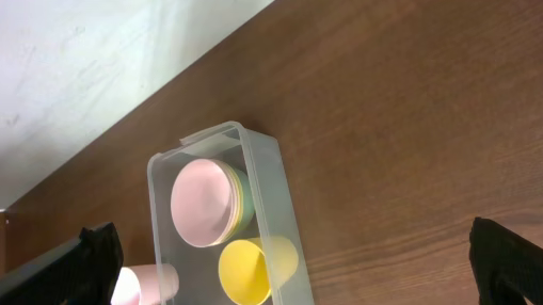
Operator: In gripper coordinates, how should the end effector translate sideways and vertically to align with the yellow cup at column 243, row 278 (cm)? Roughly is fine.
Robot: left by 5 centimetres / down by 28 centimetres
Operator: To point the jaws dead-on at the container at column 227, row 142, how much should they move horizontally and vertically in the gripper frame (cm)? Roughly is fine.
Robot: left by 9 centimetres / down by 17 centimetres
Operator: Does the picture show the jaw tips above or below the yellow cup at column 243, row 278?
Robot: above
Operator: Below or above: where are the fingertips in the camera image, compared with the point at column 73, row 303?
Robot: above
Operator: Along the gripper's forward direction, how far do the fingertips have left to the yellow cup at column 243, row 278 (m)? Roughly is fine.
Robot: 0.22 metres
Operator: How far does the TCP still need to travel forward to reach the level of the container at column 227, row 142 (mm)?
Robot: 357 millimetres
